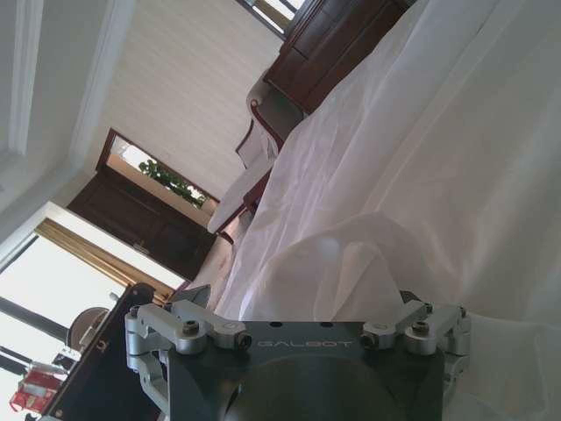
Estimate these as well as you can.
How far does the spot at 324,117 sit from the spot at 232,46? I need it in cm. approx 245.1 cm
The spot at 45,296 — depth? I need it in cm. It's roughly 445.7 cm from the lens.
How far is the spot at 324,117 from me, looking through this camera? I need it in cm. Estimated at 125.5 cm.
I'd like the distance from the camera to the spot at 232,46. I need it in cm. Approximately 327.8 cm.
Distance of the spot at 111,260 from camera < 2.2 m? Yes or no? no
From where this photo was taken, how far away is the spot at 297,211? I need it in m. Approximately 0.930 m.
